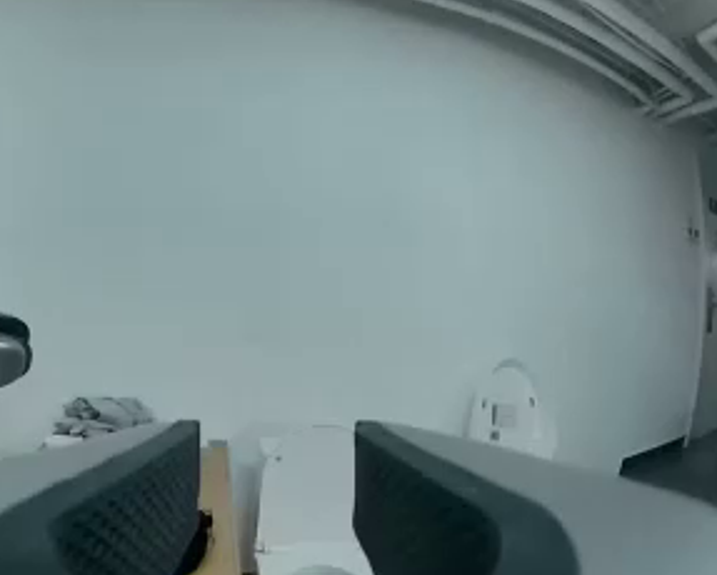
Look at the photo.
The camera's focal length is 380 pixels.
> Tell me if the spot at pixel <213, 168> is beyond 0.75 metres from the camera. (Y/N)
Y
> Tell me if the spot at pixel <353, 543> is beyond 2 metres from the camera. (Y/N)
N
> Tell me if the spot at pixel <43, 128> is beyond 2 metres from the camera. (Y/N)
N
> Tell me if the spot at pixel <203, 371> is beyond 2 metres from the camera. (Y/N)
N
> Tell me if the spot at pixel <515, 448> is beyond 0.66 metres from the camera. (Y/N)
Y
